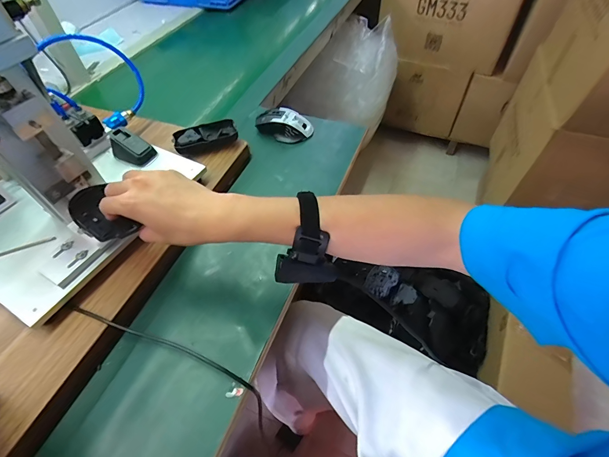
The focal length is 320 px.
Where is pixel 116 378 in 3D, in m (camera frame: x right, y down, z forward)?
(-0.219, 0.175, 0.378)

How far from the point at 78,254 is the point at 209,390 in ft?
0.78

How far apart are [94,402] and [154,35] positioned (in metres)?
0.99

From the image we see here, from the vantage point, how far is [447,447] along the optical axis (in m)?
0.43

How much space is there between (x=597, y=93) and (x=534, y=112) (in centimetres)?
16.4

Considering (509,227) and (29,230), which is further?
(29,230)

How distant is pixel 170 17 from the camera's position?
1.03 m

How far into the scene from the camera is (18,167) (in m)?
0.36

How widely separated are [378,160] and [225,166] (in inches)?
53.46

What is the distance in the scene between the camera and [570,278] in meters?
0.26

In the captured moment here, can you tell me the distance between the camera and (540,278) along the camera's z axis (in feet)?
0.90

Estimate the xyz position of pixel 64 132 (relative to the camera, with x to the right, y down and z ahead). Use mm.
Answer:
(-280, -112, 378)

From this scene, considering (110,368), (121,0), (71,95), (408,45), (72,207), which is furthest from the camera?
(408,45)

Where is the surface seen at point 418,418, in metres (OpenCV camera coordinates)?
(0.158, 0.263, 0.450)

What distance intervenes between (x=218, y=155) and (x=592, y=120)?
118.9 cm

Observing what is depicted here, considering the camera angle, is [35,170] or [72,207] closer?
[35,170]

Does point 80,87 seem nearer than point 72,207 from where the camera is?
No

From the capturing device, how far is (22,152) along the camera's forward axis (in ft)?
1.16

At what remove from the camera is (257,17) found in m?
1.12

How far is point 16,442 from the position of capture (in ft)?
1.05

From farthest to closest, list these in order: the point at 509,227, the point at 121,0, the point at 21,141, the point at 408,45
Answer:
1. the point at 408,45
2. the point at 121,0
3. the point at 21,141
4. the point at 509,227

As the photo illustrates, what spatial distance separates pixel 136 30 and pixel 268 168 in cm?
81.4

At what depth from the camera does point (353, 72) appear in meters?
1.05
